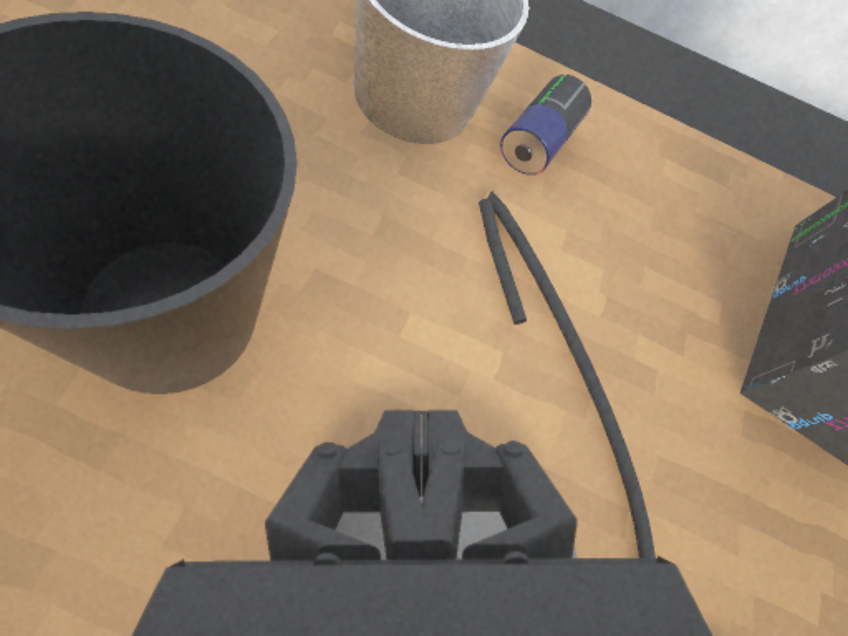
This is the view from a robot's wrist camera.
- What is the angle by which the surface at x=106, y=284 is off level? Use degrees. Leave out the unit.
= 0
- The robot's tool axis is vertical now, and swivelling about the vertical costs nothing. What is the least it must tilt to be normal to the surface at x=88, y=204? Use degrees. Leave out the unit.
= 81
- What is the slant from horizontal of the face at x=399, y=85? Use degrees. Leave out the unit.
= 85
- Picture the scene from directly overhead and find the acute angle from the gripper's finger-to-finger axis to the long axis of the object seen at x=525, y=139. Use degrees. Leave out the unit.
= 56
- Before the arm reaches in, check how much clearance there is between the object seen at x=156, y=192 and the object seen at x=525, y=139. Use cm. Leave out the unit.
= 13.4
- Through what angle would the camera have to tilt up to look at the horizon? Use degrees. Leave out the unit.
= 62
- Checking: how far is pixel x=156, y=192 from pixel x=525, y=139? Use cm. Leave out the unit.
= 16.2
